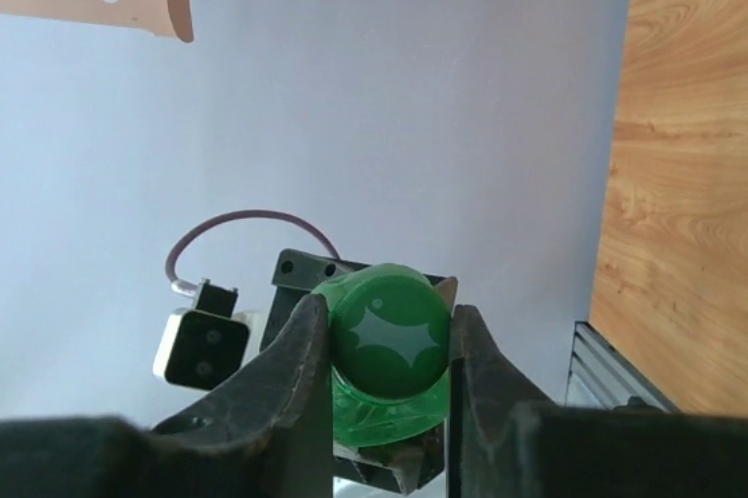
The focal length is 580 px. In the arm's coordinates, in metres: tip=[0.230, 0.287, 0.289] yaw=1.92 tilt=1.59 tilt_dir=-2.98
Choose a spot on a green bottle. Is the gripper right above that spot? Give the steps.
Green bottle: pixel (391, 316)
Where the gripper would land: right of the picture
Error right in the picture ≈ 0.013 m (as if seen from straight overhead; perspective puts the point's pixel left of the landing spot)
Error up in the picture ≈ -0.016 m
Picture right, in the arm's axes = (cos(yaw), sin(yaw)) = (cos(1.92), sin(1.92)) = (-0.342, 0.940)
Picture up, in the arm's axes = (-sin(yaw), cos(yaw)) = (-0.940, -0.342)
Move = error right × picture right + error up × picture up = 0.013 × (-0.342, 0.940) + (-0.016) × (-0.940, -0.342) = (0.011, 0.018) m
Target = tip + move = (0.230, 0.287) + (0.011, 0.018) = (0.241, 0.305) m
Length of the move = √(0.011² + 0.018²) = 0.021 m
Lined up (within 0.02 m)? 0.021 ≥ 0.02, so no
